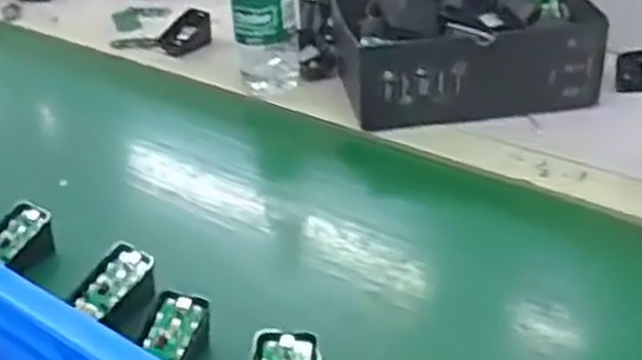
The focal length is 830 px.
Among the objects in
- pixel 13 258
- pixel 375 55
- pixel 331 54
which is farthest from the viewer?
pixel 331 54

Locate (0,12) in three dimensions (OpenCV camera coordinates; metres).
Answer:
(-0.472, -0.247, 1.191)

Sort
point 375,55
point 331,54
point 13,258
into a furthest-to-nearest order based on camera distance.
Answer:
point 331,54 > point 375,55 > point 13,258

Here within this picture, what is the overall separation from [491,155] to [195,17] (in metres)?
0.438

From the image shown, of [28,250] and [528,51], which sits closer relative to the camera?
[28,250]

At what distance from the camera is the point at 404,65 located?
2.606 ft

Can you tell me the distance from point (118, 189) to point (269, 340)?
93.0 centimetres

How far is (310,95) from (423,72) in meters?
0.170

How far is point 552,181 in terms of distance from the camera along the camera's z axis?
74.9 centimetres

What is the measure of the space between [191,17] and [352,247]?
0.472 metres

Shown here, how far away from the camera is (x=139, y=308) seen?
0.607m

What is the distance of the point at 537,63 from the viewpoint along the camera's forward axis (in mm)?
808

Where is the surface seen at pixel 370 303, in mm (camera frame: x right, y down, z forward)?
(37, 94, 639)

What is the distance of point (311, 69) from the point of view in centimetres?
95.1

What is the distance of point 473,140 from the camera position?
82.2 cm

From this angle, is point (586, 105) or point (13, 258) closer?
point (13, 258)

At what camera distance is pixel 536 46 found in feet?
2.617

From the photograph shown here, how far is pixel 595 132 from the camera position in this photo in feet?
2.622

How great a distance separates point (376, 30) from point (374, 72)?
0.192 feet

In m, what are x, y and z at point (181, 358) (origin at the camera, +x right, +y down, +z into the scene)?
(-0.097, 0.124, 0.572)

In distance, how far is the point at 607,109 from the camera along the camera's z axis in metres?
0.834

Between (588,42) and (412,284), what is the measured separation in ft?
1.041

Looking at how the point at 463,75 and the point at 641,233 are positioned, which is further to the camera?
the point at 463,75
